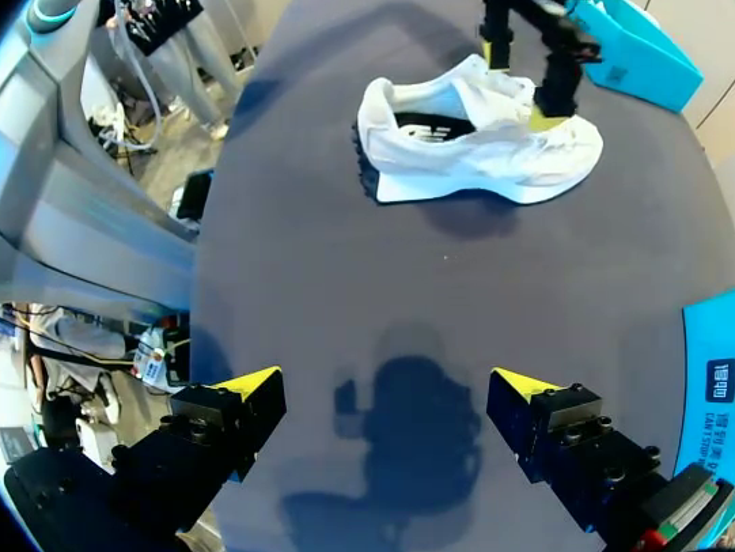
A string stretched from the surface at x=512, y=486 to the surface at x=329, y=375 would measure 22.5 centimetres.
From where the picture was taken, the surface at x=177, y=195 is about 92.6 centimetres away.
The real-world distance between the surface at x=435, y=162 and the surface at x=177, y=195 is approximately 109.9 centimetres.
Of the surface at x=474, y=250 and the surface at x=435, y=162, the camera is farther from the surface at x=474, y=250.
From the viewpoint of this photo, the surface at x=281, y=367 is 27.6 centimetres away.
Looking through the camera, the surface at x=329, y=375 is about 26.6 centimetres away.
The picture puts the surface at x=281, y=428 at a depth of 25.9 centimetres.
